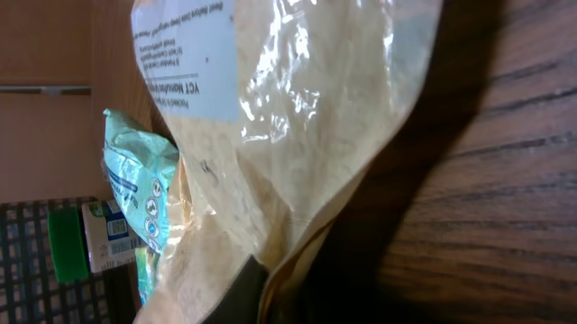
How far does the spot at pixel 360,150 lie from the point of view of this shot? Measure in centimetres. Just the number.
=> 6.6
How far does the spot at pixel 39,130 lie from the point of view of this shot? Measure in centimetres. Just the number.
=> 93.7
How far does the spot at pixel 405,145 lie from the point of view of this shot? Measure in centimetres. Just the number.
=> 6.8
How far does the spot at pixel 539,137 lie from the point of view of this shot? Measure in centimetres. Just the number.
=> 4.7
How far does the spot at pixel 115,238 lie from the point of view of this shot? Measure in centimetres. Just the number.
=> 26.5
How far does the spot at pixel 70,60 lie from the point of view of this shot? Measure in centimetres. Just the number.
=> 73.3
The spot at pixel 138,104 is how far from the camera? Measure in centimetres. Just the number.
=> 28.2
